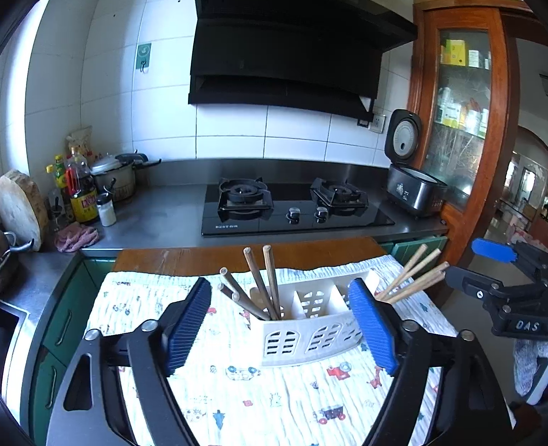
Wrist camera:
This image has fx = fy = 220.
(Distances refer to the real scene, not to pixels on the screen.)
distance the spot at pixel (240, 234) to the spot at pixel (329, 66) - 0.813 metres
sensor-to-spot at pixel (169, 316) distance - 0.084 metres
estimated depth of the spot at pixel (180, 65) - 0.720 metres
